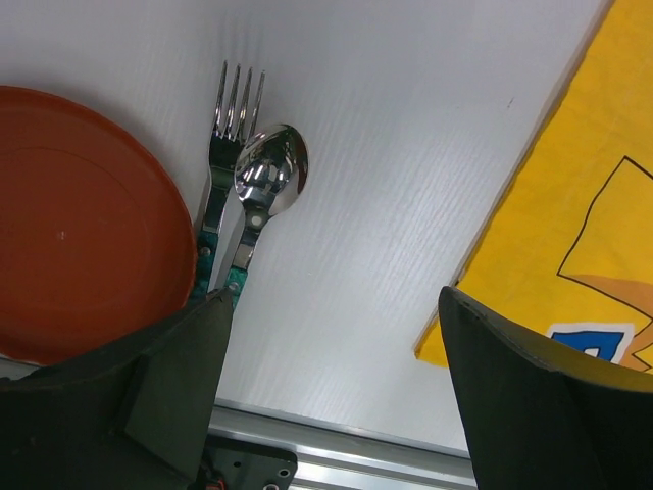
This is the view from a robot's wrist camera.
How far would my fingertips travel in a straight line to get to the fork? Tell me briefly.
Straight-line range from the fingertips to the fork: 13.0 cm.

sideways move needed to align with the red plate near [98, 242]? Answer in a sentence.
The lateral move that lines the hand up with the red plate is 14.8 cm to the left.

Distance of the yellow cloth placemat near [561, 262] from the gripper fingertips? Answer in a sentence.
The separation between the fingertips and the yellow cloth placemat measures 21.6 cm.

